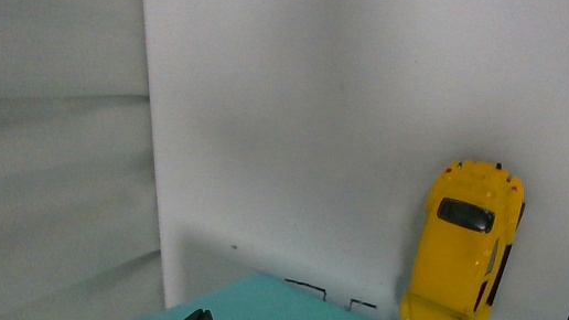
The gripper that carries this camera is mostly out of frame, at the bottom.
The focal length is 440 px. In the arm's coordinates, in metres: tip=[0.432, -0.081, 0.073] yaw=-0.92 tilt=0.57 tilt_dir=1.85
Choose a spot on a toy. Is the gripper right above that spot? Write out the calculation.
Toy: pixel (474, 203)
Going straight down, the gripper lands at: (501, 194)
Error right in the picture ≈ -0.011 m
Error up in the picture ≈ -0.006 m
Picture right, in the arm's axes = (cos(yaw), sin(yaw)) = (cos(-0.92), sin(-0.92)) = (0.606, -0.796)
Picture up, in the arm's axes = (-sin(yaw), cos(yaw)) = (0.796, 0.606)
Move = error right × picture right + error up × picture up = -0.011 × (0.606, -0.796) + (-0.006) × (0.796, 0.606) = (-0.011, 0.005) m
New position = tip + move = (0.432, -0.081) + (-0.011, 0.005) = (0.421, -0.076) m
Length of the move = √((-0.011)² + 0.005²) = 0.012 m
Lined up (within 0.02 m)? 0.012 < 0.02, so yes
